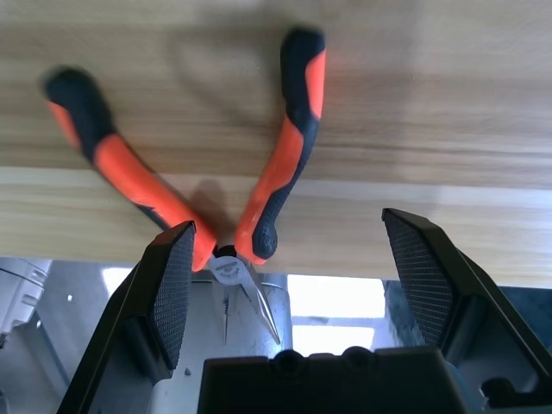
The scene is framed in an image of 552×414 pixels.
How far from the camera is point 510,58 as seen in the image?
0.437ft

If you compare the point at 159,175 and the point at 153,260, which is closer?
the point at 153,260

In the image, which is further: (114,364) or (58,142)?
(58,142)

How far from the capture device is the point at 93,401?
6.2cm

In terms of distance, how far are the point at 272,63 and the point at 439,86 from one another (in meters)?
0.07

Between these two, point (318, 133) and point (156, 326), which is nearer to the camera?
point (156, 326)

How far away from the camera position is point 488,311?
7.8cm

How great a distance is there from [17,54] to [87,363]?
142mm

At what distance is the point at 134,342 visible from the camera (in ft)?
0.26

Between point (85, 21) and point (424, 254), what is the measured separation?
0.15 metres

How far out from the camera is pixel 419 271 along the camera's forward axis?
104mm

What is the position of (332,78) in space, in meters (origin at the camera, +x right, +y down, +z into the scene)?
(0.026, -0.054, 0.142)

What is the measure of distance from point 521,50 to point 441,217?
0.08m

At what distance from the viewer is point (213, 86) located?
147 mm

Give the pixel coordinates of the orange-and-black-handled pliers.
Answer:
(228,251)

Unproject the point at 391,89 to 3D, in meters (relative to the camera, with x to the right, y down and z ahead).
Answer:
(0.051, -0.050, 0.143)

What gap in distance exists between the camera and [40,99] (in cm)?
15.4

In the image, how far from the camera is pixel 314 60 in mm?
127
